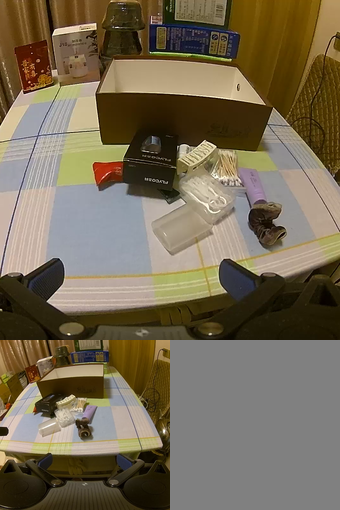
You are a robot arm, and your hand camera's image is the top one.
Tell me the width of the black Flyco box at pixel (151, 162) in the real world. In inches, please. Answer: 3.1 in
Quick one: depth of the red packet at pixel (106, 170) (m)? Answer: 0.394 m
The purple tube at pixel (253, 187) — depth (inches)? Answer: 14.6 in
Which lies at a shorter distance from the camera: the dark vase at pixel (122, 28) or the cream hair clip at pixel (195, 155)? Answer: The cream hair clip
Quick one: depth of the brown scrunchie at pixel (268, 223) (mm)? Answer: 320 mm
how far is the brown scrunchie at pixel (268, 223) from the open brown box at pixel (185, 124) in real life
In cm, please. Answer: 23.9 cm
